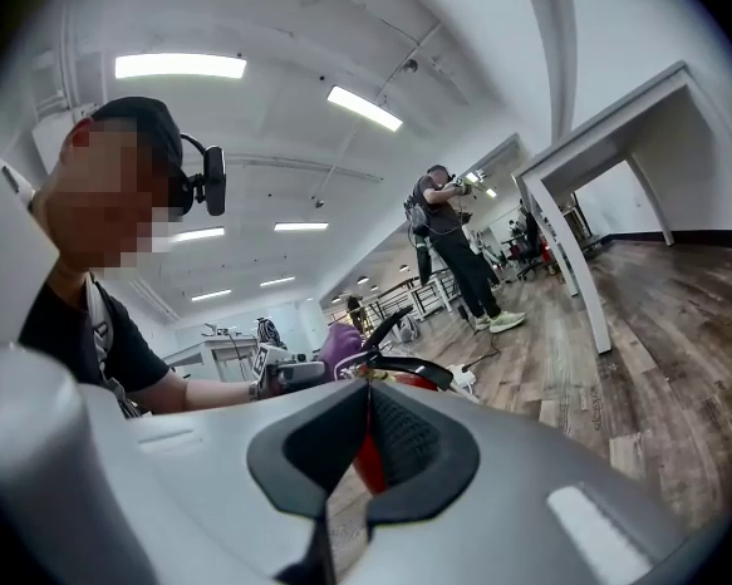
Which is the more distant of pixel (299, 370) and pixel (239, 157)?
pixel (239, 157)
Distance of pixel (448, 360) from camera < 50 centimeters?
no
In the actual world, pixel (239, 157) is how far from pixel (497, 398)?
367.8 centimeters
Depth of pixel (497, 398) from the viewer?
57.5 centimeters
